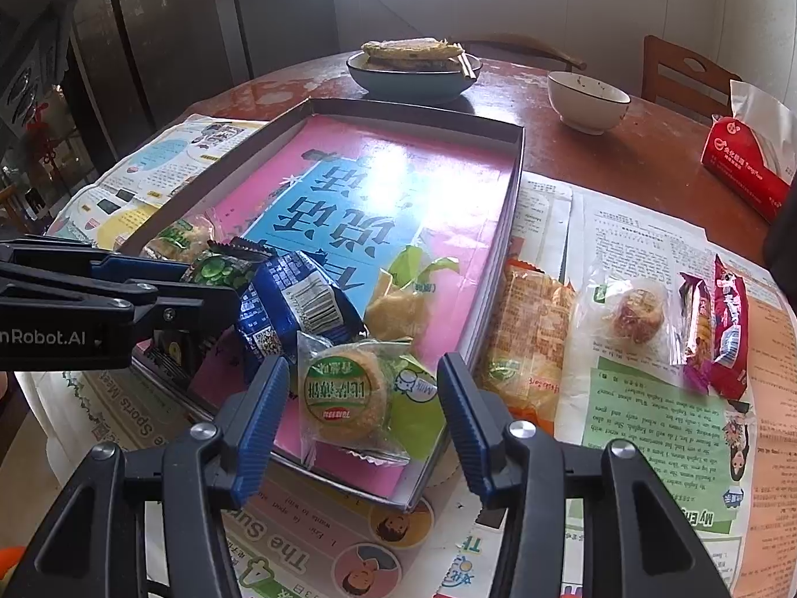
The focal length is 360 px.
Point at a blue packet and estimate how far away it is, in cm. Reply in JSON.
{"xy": [290, 294], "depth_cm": 16.9}
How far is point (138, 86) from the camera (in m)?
0.944
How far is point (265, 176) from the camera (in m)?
0.293
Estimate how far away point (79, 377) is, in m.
0.171
